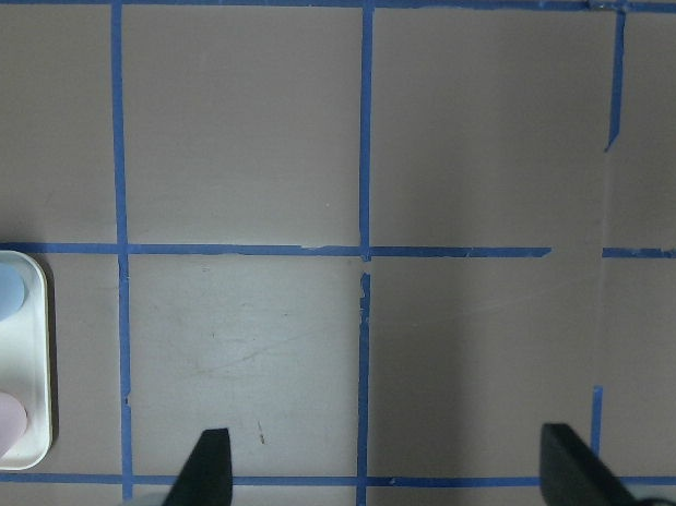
In this image, the depth of the table at (387, 478) is roughly 0.529 metres.
The depth at the point at (292, 287) is 0.508 metres.
A straight line from the point at (316, 249) to the table at (387, 478) would be 0.250 metres long.
Along the camera's viewing axis, the point at (69, 282) is 0.509 metres out.
From the point at (255, 272) to the point at (405, 482) it is 0.269 metres.
Along the camera's viewing axis, the point at (304, 360) is 0.517 metres out.
The point at (316, 249) lies at roughly 0.504 metres from the camera.
